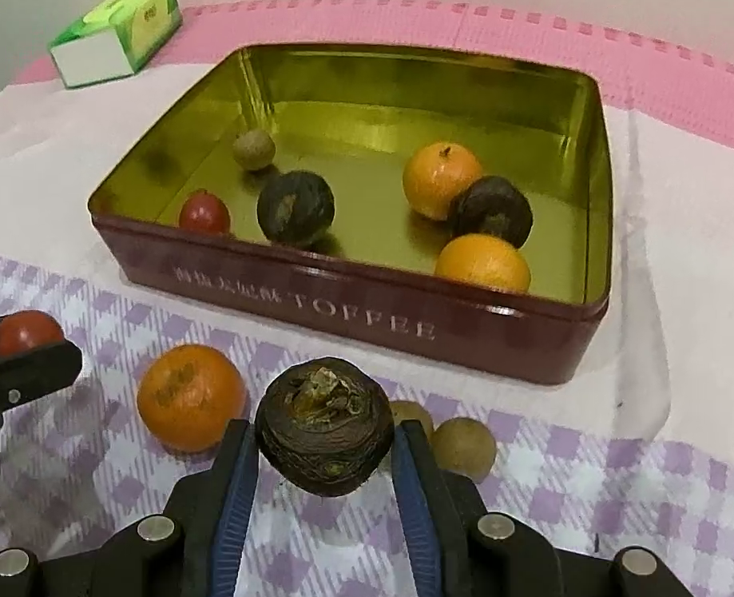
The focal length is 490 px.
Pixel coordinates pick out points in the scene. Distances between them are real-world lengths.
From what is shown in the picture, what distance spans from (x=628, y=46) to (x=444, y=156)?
0.29m

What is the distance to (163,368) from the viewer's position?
6.76 inches

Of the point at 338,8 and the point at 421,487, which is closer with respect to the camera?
the point at 421,487

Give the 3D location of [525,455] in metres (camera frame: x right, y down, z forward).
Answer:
(0.061, 0.058, 0.173)

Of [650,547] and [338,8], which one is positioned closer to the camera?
[650,547]

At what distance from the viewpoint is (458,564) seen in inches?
2.81

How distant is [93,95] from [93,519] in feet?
1.33

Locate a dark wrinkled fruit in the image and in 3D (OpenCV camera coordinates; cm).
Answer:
(324,433), at (-1.0, 3.1, 11.1)

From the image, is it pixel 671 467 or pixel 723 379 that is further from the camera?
pixel 723 379

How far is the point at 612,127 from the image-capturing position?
0.29 meters

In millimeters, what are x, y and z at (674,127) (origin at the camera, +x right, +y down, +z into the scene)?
(225, -123, 290)

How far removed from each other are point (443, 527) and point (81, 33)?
512 mm

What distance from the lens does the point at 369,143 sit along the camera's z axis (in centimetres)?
29.4

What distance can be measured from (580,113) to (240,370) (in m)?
0.24

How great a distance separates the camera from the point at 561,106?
0.868 ft

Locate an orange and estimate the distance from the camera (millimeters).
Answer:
[191,409], 165 millimeters

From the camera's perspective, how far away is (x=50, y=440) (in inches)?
7.38

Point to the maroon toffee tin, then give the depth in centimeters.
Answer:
(367, 317), 19.2 centimeters

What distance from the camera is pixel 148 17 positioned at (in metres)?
0.41

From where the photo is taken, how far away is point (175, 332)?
220 mm
